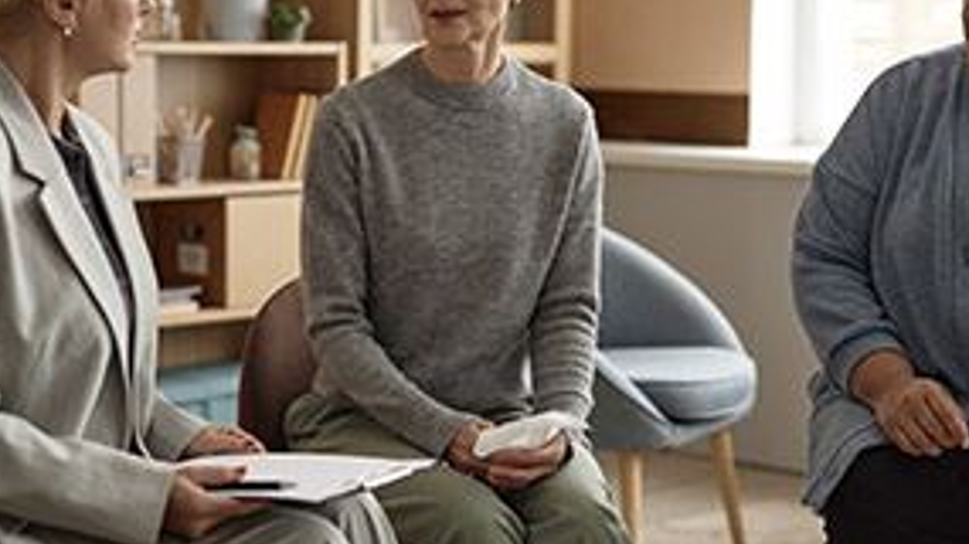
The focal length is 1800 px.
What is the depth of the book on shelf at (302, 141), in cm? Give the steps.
Endpoints: (310, 93), (291, 180)
Physical size ≈ 23.0 cm
Size in pixels = √((310 − 291)² + (180 − 93)²) = 89 px
Distance = focal length × physical size ÷ size in pixels = 1800 × 23.0 ÷ 89 = 465.2 cm
